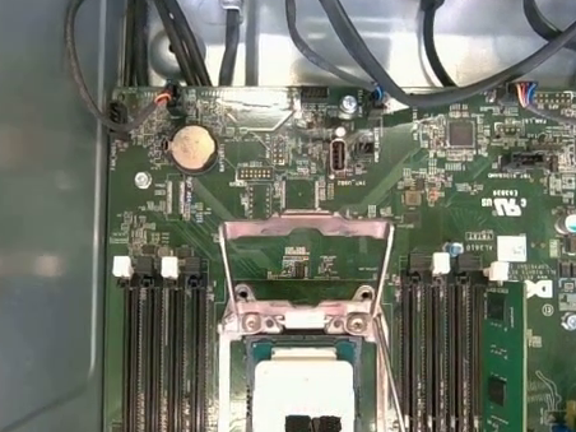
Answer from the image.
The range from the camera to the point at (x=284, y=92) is 23.7 cm.
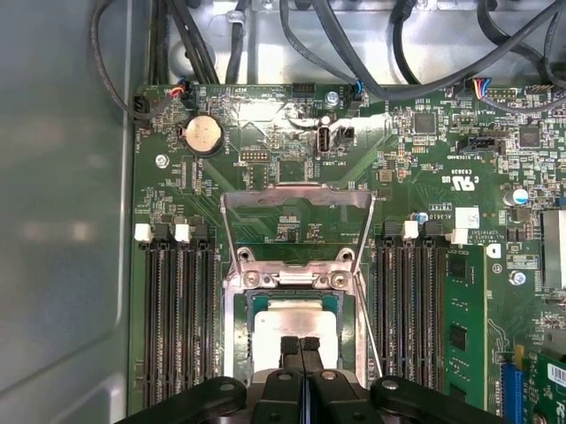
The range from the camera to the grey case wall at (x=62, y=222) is 13.8 cm.
